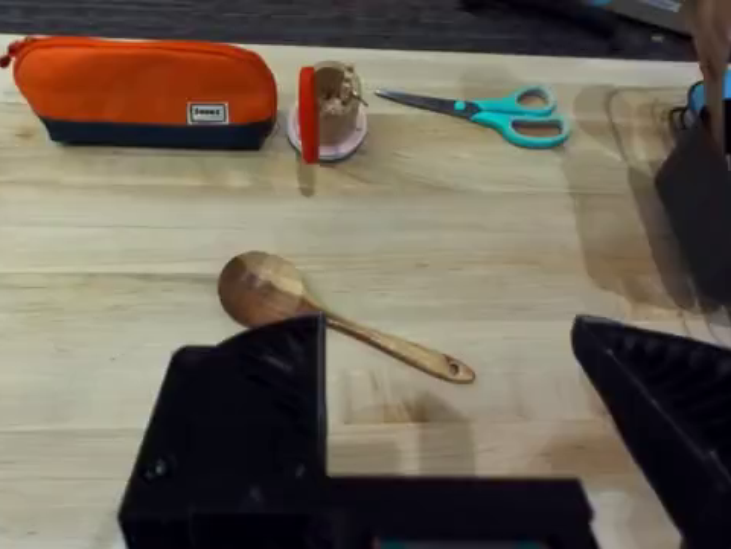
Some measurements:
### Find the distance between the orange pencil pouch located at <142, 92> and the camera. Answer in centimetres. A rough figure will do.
The camera is 49 centimetres from the orange pencil pouch located at <142, 92>.

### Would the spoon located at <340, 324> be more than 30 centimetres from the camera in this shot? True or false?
True

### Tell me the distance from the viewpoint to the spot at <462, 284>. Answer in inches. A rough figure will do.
Looks like 21 inches.

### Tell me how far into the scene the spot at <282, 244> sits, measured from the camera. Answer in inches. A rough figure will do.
21 inches or so.

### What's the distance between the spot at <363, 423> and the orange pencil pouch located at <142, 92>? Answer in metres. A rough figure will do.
roughly 0.35 metres

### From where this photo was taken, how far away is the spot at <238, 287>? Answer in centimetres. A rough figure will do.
It's 48 centimetres away.

